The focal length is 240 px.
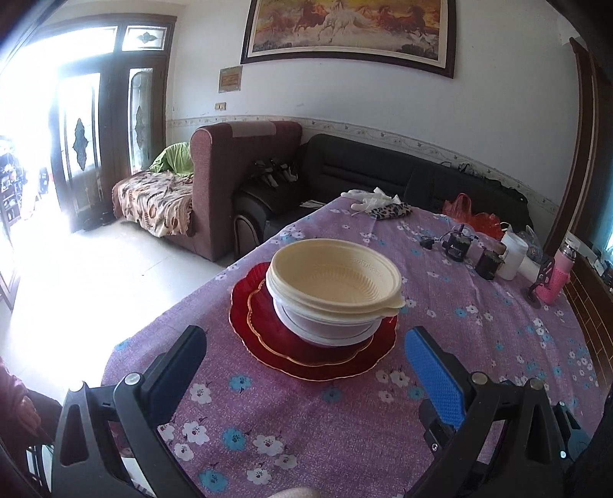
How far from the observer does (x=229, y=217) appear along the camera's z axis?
4.881 ft

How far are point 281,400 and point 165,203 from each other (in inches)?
68.24

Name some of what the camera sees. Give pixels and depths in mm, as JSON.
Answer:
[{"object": "tabletop", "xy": [479, 345], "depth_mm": 286}]

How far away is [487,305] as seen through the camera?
37.1cm

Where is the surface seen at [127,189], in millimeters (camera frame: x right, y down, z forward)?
(-1716, -655, 1709)

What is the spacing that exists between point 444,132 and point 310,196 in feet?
3.849

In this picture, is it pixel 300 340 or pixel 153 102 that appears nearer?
pixel 300 340

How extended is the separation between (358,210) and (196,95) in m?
2.723

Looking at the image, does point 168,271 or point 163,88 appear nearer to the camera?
point 168,271

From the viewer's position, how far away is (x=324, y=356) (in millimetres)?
240

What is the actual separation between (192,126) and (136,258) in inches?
72.00

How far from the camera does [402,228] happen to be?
23.94 inches

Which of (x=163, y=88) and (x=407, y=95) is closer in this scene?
(x=407, y=95)

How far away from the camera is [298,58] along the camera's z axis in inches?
58.83

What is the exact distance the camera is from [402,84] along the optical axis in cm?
131.1

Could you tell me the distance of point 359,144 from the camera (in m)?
1.587

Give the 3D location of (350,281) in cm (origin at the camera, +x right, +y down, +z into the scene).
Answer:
(5.7, 3.0, 29.9)

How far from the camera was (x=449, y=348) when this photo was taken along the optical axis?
28.5cm
